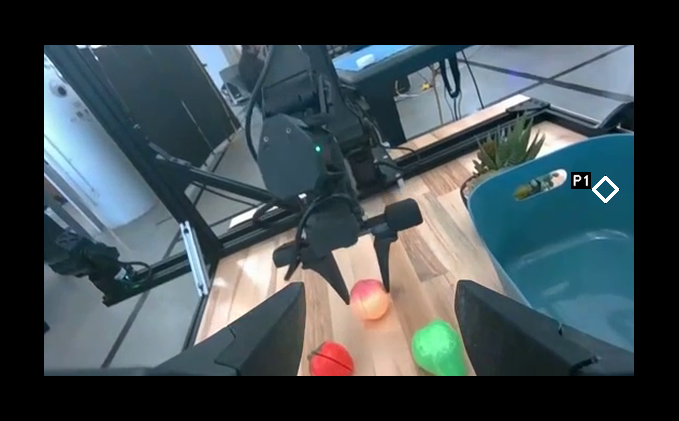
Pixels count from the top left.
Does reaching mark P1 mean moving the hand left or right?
Right

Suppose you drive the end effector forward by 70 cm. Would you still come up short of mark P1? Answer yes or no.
No

